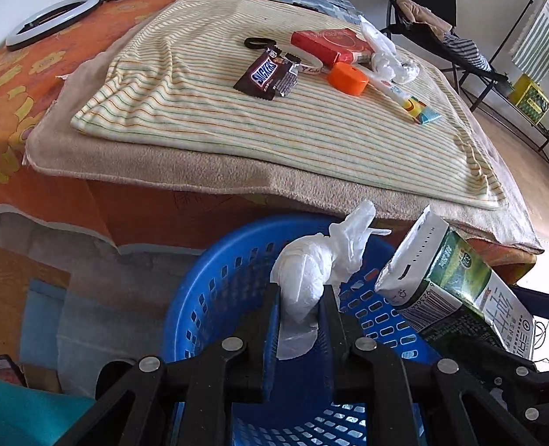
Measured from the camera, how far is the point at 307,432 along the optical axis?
261 millimetres

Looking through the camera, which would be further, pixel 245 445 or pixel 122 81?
pixel 122 81

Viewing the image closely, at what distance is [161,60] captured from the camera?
0.238 m

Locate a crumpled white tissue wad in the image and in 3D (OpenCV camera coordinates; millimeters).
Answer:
(303,274), at (12, 22, 112)

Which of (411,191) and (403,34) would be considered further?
(403,34)

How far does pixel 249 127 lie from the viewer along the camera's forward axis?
0.699 feet

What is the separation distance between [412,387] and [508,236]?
0.324 m

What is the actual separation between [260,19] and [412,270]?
18.00 inches

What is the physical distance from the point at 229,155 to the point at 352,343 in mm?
157

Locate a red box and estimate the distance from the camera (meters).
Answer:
(331, 44), 0.292 meters

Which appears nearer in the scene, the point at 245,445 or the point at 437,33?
the point at 245,445

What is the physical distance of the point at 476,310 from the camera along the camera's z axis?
106mm

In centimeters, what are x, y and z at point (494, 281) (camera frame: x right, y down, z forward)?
(14.2, 3.9, 13.0)

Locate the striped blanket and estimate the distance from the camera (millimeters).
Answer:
(296,132), 224 millimeters

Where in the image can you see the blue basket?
[209, 298]

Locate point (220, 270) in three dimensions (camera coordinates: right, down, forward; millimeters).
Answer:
(-49, 43, 239)

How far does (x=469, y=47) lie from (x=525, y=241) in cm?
105.1

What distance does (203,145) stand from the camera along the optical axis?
0.188m

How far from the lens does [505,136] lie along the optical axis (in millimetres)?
1416

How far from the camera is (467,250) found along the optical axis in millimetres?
137

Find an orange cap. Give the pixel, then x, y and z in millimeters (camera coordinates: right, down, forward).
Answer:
[347, 78], at (79, -164, 266)

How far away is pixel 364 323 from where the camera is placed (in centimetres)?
32.3
